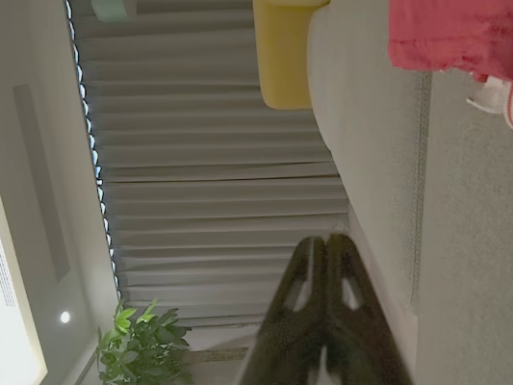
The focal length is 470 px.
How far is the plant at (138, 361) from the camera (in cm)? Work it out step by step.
True span ≈ 56.2 cm
Edges: (99, 363), (180, 359)
Span in the image = √((180 - 99)² + (363 - 359)²) = 81 px
Depth = focal length × true span / span in the image = 470 × 56.2 / 81 = 326.1 cm
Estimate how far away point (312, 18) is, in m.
2.41
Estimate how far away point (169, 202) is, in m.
3.89
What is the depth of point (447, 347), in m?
0.33
